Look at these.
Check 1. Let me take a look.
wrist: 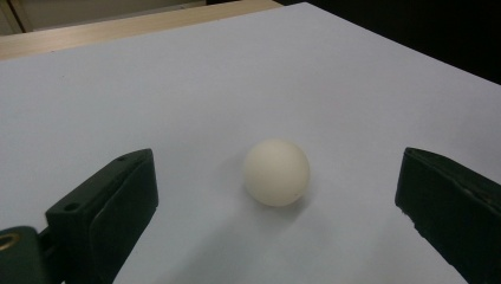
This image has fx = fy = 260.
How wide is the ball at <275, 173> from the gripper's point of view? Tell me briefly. A gripper closing on the ball at <275, 173> needs an opening of about 3.8 cm.
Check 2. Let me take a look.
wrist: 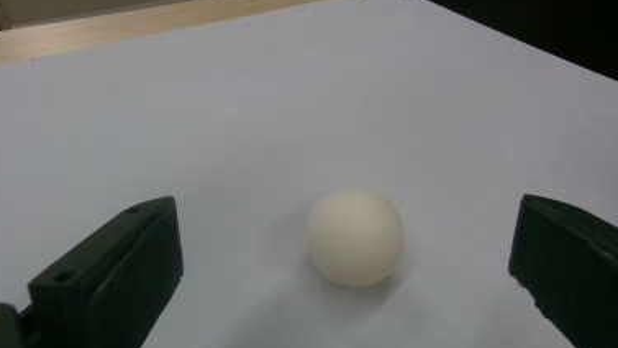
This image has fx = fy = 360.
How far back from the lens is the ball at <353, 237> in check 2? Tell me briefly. In camera coordinates, the ball at <353, 237> in check 2 has a depth of 12.9 cm.
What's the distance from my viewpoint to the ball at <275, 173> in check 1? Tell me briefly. The range from the camera to the ball at <275, 173> in check 1 is 13.7 cm.
